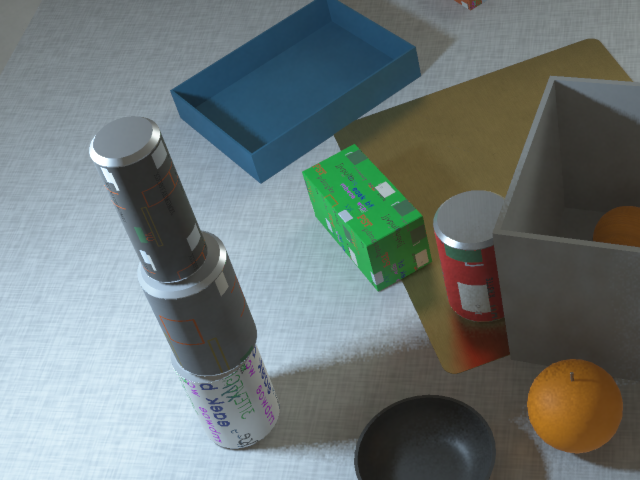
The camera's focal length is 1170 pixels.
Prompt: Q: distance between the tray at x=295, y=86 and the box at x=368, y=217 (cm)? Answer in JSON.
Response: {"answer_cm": 32.6}

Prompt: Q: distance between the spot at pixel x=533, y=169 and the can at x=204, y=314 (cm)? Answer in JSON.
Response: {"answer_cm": 32.3}

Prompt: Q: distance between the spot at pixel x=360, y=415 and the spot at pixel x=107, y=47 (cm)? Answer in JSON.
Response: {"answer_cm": 71.9}

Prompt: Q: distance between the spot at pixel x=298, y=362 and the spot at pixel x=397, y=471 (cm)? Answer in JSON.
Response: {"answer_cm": 16.3}

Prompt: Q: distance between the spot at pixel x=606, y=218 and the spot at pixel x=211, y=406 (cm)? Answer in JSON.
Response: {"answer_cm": 40.1}

